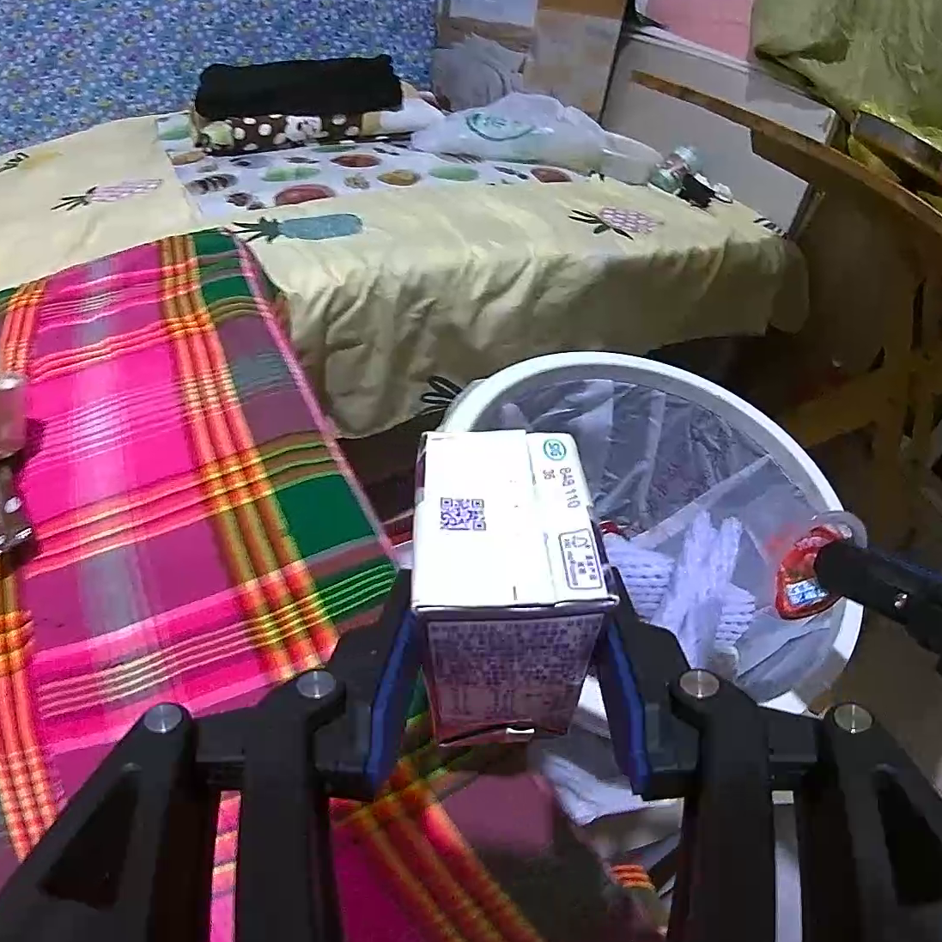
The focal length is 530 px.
greater camera distance (the yellow pineapple sheet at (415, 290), the small milk carton)	yellow pineapple sheet
the small milk carton - width (centimetres)	4
straight-line distance the yellow pineapple sheet at (415, 290) to the plastic bag at (519, 128) (centimetres)	58
